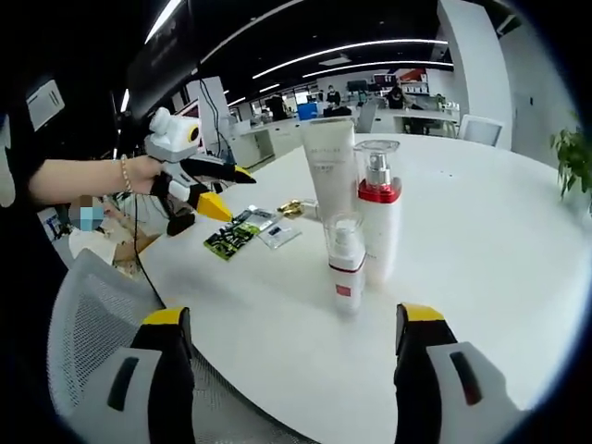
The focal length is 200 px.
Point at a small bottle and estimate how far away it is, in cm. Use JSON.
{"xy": [346, 249], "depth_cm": 14.8}
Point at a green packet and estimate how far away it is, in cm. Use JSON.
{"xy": [235, 235], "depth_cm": 40.1}
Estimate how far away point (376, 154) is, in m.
0.146
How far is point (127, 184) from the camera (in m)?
0.216
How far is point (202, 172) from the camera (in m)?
0.296
